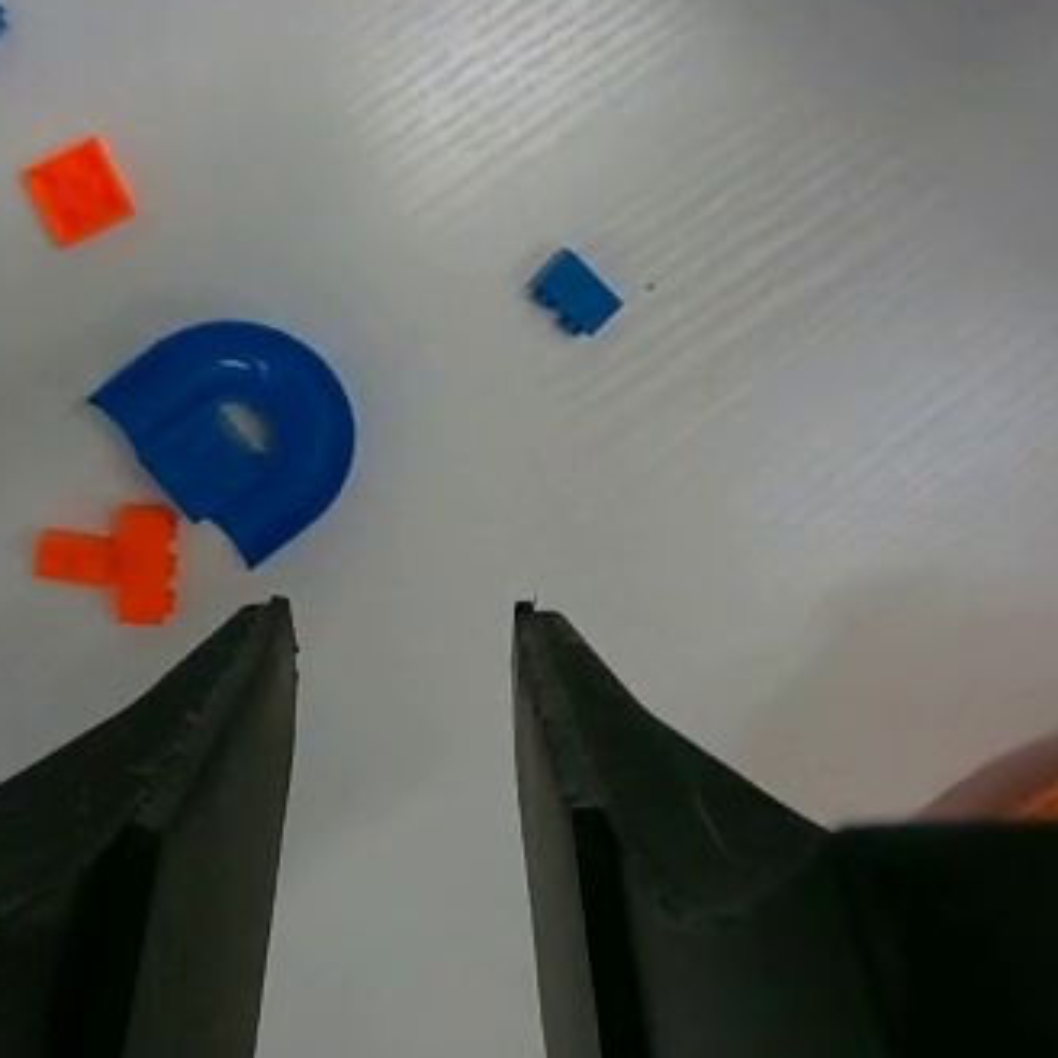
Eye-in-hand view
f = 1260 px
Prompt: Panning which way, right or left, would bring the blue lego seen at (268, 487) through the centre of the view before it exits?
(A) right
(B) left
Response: B

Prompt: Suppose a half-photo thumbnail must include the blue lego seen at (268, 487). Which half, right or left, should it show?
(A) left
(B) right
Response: A

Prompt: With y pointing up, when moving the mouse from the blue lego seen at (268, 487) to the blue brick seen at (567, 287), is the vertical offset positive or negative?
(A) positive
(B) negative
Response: A

